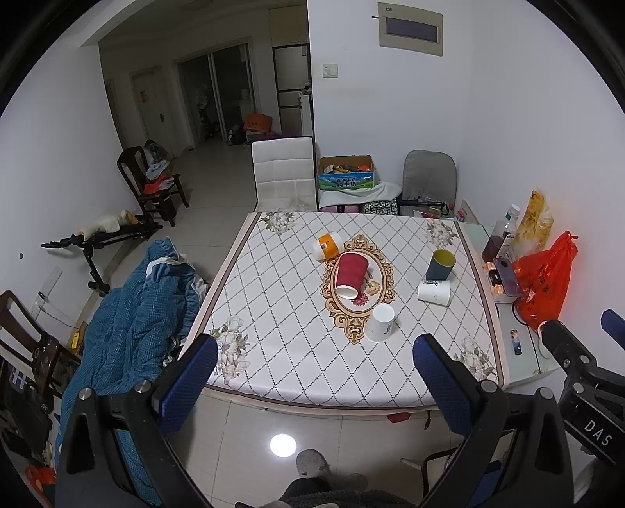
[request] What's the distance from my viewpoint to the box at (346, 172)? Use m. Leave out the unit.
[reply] 1.411
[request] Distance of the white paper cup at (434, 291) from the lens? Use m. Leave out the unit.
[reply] 0.610
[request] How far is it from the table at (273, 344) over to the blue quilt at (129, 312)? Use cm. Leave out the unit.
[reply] 100.2
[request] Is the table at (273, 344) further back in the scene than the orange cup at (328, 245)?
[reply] No
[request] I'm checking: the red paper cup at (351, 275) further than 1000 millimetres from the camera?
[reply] No
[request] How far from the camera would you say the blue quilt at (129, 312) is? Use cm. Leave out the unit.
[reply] 101.1
